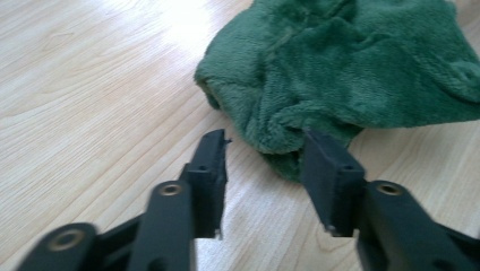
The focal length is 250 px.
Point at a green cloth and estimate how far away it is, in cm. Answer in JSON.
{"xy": [337, 67], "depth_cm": 12.8}
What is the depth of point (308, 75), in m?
0.125
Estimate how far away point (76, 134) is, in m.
0.177
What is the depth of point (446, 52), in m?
0.127
